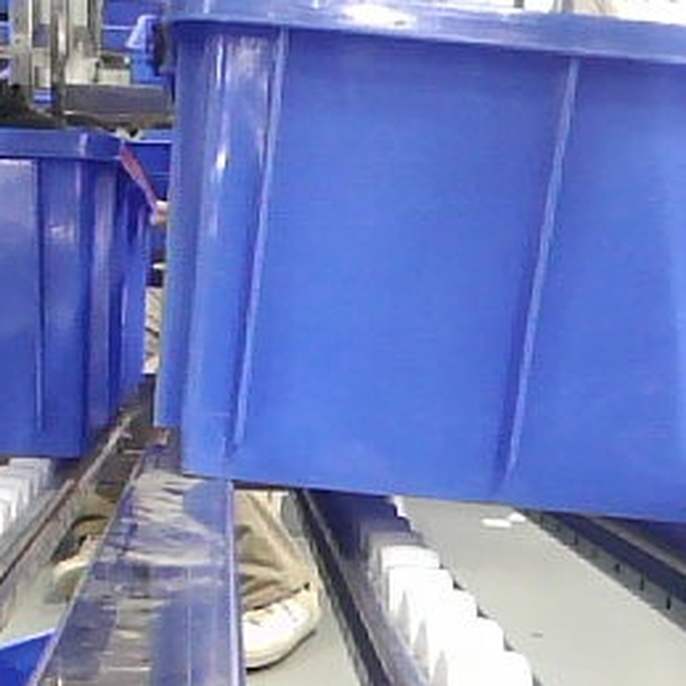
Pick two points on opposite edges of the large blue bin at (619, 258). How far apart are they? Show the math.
Physical size ≈ 17.6 cm
Opposite edges: (595, 513), (642, 25)
Size in pixels = √((642 − 595)² + (513 − 25)²) = 490 px
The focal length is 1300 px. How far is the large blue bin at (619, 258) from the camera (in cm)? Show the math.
Distance from the camera = focal length × physical size / size in pixels = 1300 × 17.6 / 490 = 46.7 cm
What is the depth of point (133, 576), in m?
0.371
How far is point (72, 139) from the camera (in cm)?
70.2
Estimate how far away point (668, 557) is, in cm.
52.1
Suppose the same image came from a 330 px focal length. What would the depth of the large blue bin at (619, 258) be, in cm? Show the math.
Distance from the camera = focal length × physical size / size in pixels = 330 × 17.6 / 490 = 11.9 cm
